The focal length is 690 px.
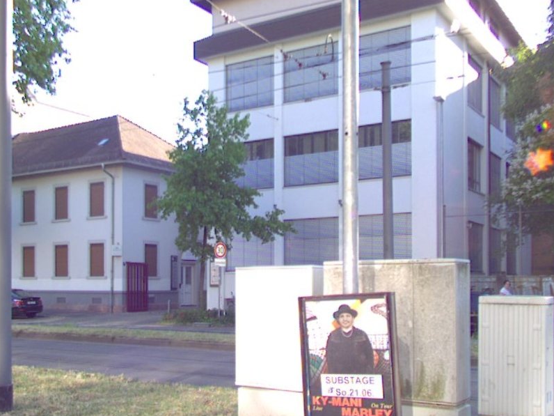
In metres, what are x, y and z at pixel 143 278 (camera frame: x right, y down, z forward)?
(-7.34, 3.70, 37.30)

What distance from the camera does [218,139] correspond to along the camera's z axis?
28.4m

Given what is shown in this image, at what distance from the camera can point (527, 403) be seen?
950 cm

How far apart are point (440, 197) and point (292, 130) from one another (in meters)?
7.21

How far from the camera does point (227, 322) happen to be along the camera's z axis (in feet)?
88.4

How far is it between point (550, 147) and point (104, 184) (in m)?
21.7

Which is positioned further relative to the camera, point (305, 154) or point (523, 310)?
point (305, 154)

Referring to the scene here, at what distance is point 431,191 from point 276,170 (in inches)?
280

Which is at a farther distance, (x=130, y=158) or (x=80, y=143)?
(x=80, y=143)

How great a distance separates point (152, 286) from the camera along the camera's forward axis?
125ft

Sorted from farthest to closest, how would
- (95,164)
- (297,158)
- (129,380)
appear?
(95,164)
(297,158)
(129,380)

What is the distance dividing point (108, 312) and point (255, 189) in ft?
34.9

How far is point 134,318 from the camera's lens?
33.8 metres

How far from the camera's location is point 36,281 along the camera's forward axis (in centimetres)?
3943

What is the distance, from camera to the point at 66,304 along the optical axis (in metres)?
37.9

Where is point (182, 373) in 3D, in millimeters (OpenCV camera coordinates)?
(-1708, 2902, 12295)

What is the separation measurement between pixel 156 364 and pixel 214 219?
13258 mm

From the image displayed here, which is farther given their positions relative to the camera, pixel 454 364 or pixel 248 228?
pixel 248 228

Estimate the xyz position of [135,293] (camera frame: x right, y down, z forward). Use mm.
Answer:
(-7681, 4464, 36842)

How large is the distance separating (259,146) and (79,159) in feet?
36.6

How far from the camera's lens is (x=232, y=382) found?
11173 mm

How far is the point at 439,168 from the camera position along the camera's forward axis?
28.8m

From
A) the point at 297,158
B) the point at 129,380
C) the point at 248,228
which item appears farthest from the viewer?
the point at 297,158
